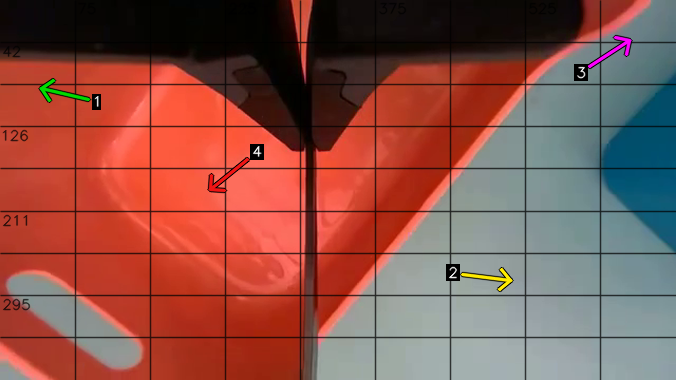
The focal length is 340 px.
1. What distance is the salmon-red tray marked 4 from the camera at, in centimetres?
17.0
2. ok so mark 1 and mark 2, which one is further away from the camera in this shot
mark 2
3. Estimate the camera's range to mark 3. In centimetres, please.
17.2
